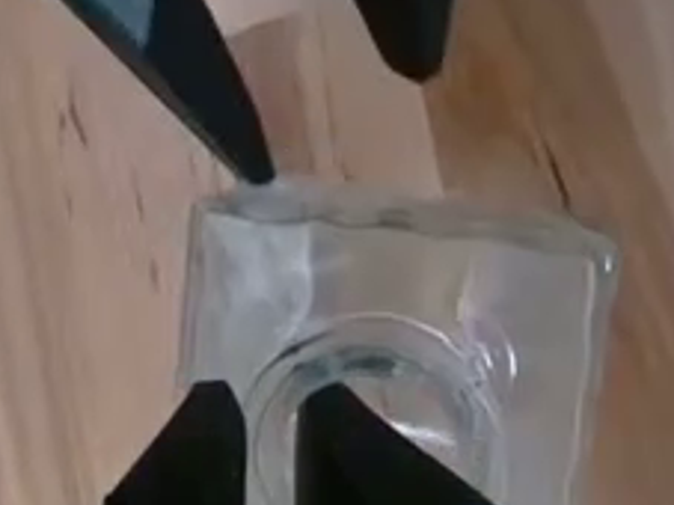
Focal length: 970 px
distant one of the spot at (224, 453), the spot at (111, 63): spot at (111, 63)
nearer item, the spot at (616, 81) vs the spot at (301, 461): spot at (301, 461)
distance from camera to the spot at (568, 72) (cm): 20.0
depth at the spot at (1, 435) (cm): 22.9
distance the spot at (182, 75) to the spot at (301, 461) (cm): 6.0
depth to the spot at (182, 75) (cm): 12.7
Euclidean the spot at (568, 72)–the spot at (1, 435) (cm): 15.4
